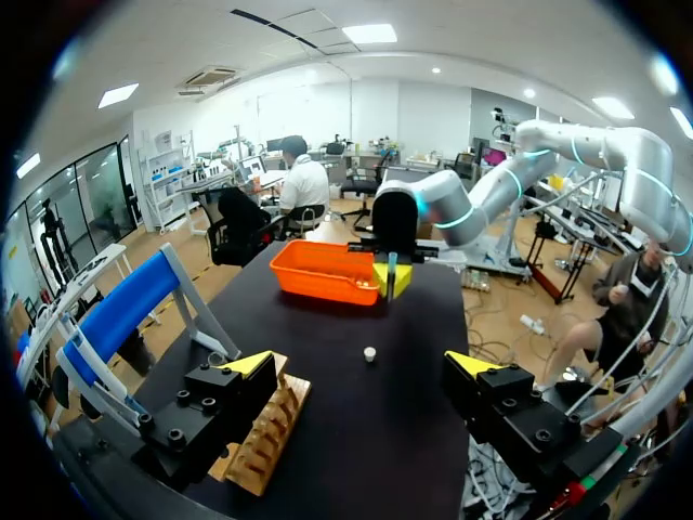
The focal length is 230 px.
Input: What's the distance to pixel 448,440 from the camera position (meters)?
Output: 0.292 m
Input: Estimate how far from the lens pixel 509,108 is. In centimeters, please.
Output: 329.6 cm
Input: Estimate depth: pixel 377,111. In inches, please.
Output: 160.7 in
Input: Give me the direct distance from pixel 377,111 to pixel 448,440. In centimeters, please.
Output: 533.8 cm
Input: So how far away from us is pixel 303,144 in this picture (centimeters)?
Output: 167.0 cm
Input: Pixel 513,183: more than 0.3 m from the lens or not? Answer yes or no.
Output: yes
